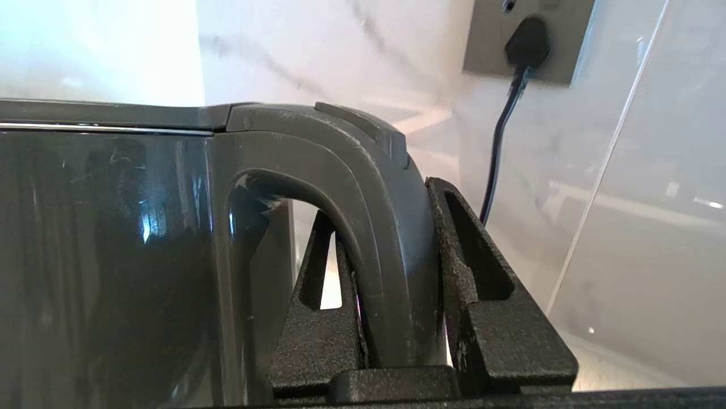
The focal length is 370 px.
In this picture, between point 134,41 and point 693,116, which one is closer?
point 693,116

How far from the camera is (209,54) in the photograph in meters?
0.48

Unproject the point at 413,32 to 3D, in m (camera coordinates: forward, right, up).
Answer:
(0.323, 0.043, 0.156)

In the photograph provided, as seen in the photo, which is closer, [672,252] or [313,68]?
[672,252]

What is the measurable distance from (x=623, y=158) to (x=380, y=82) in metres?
0.22

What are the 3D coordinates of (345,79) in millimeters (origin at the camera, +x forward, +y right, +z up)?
(377, -21, 132)

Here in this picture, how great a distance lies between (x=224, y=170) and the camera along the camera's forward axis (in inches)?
4.23

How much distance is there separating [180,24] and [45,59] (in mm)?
152

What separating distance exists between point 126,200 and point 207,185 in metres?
0.03

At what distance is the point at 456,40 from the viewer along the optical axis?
30.5 cm

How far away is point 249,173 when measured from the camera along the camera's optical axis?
10.5 cm

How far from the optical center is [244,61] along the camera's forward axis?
0.45m

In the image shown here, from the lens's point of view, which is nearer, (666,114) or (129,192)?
(129,192)

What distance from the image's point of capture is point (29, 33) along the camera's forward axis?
1.124 ft

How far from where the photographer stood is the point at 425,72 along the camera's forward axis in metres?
0.33

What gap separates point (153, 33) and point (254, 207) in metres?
0.44

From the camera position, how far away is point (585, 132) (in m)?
0.28
